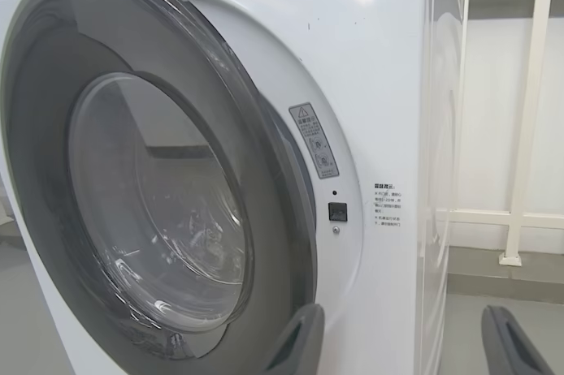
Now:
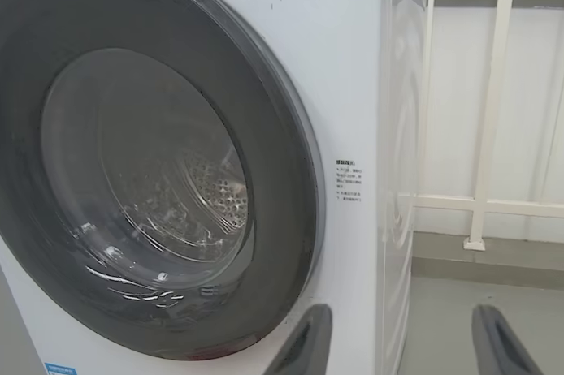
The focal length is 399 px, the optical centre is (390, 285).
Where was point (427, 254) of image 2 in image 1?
[461, 270]
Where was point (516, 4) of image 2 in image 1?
[553, 13]
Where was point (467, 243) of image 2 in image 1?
[503, 258]
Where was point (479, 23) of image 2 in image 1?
[514, 33]
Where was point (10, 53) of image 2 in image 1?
[49, 82]
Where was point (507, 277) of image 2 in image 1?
[545, 294]
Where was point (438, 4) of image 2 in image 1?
[472, 17]
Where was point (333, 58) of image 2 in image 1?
[372, 77]
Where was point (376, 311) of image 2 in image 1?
[414, 340]
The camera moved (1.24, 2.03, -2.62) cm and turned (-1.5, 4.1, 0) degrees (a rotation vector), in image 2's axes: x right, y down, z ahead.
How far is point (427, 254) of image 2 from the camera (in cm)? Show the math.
Match in image 1: (461, 270)
Lens distortion: small
Corrected for the turn = (461, 270) rotated by (1.5, -4.1, 0) degrees = (432, 260)
Disparity in y = 260 - 254 = 6 px, too small to triangulate
Depth by eye ~ 131.8 cm
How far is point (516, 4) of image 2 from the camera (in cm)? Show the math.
Match in image 1: (553, 13)
Lens distortion: too large to triangulate
Depth by eye ~ 113.7 cm
